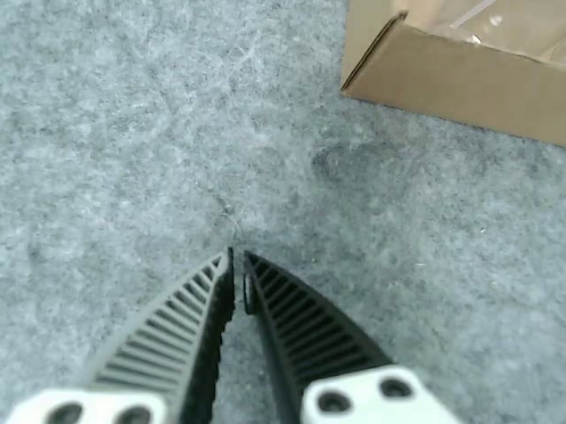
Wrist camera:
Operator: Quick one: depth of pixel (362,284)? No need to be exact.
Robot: 0.16 m
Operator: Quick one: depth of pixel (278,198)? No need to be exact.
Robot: 0.16 m
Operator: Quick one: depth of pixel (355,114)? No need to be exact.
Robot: 0.18 m
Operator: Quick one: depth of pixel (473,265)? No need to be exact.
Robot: 0.17 m
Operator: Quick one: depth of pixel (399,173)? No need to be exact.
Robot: 0.17 m
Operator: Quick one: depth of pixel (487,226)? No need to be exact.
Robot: 0.17 m
